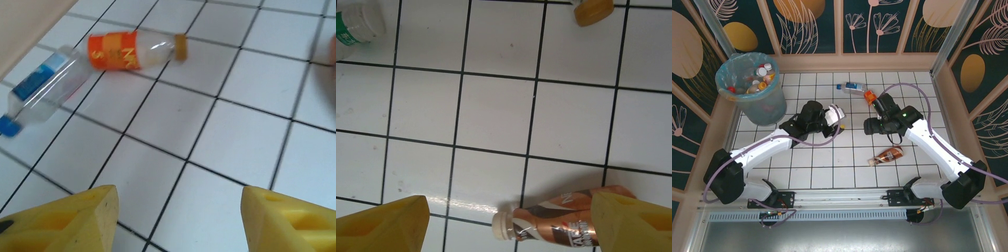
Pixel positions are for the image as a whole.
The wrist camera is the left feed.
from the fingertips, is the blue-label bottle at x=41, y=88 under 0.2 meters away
nope
